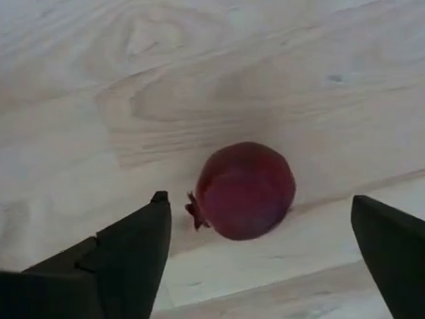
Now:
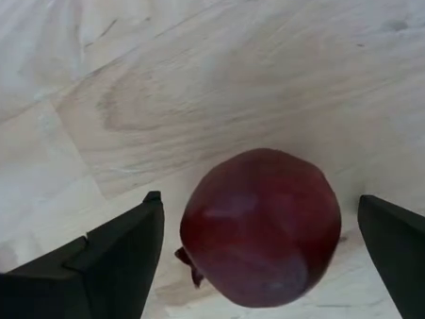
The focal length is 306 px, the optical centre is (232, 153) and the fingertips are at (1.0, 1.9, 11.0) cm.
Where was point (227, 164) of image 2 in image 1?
[226, 149]
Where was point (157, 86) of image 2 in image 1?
[177, 92]
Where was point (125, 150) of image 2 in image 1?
[145, 134]
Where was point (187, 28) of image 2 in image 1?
[207, 57]
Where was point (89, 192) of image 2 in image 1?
[110, 163]
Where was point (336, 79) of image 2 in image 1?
[296, 104]
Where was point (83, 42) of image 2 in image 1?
[128, 53]
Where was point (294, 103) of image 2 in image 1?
[268, 115]
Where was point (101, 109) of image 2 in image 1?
[132, 102]
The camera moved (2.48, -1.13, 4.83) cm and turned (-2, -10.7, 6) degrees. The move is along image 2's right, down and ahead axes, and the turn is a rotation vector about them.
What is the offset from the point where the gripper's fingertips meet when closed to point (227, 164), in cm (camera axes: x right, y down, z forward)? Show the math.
In image 1: (226, 149)
Lens distortion: small
Corrected for the turn = (226, 149) rotated by (2, 10.7, -6) degrees = (283, 136)
Parallax in x = 283 − 227 = 56 px
Pixels from centre = 283 − 232 = 51 px
Depth = (focal length × move right − pixels from centre × move ahead) / parallax = (306 × 2.48 − 51 × 4.83) / 56 = (758.88 − 246.33) / 56 = 512.55 / 56 = 9.2 cm
Right of the camera = (x − centre x) × depth / focal length = (227 − 232) × 9.2 / 306 = -0.2 cm
Down from the camera = (y − centre y) × depth / focal length = (164 − 153) × 9.2 / 306 = 0.3 cm
From the fingertips = (right, down, depth) − fingertips = (-0.2, 0.3, 9.2) − (1.0, 1.9, 11.0) = (-1.2, -1.6, -1.8) cm
Between the fingers? no
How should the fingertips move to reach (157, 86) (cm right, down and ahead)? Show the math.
In image 1: (177, 92)
Lens distortion: small
Corrected for the turn = (177, 92) rotated by (2, 10.7, -6) degrees = (228, 85)
Parallax in x = 228 − 157 = 71 px
Pixels from centre = 228 − 232 = -4 px
Depth = (focal length × move right − pixels from centre × move ahead) / parallax = (306 × 2.48 − (-4) × 4.83) / 71 = (758.88 − (-19.32)) / 71 = 778.2 / 71 = 11.0 cm
Right of the camera = (x − centre x) × depth / focal length = (157 − 232) × 11.0 / 306 = -2.7 cm
Down from the camera = (y − centre y) × depth / focal length = (86 − 153) × 11.0 / 306 = -2.4 cm
From the fingertips = (right, down, depth) − fingertips = (-2.7, -2.4, 11.0) − (1.0, 1.9, 11.0) = (-3.7, -4.3, 0.0) cm
Between the fingers? no
